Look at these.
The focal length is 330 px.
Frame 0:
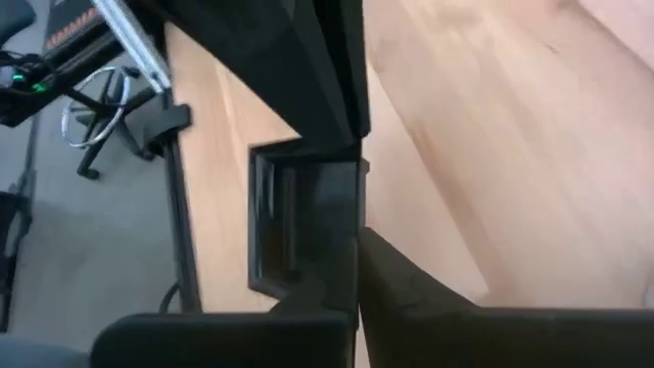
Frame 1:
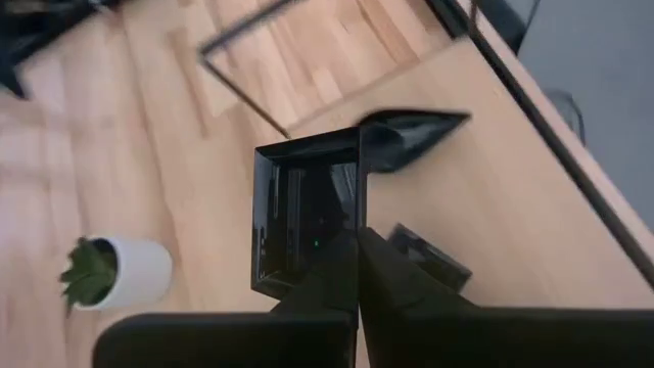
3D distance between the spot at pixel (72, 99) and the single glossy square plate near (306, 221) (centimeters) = 56.9
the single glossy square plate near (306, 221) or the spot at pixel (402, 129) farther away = spot at pixel (402, 129)
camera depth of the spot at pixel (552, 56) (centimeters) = 113.3
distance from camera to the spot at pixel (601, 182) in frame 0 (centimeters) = 18.4
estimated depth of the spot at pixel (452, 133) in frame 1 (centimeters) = 26.7
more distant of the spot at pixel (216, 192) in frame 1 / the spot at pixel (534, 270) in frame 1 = spot at pixel (216, 192) in frame 1
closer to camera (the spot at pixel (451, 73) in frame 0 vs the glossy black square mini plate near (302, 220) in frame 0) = glossy black square mini plate near (302, 220) in frame 0
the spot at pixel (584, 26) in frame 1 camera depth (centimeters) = 112.6
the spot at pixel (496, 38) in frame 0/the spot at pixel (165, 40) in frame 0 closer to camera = spot at pixel (496, 38) in frame 0
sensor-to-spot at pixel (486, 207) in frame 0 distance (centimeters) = 20.2
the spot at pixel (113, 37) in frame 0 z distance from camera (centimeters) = 40.8
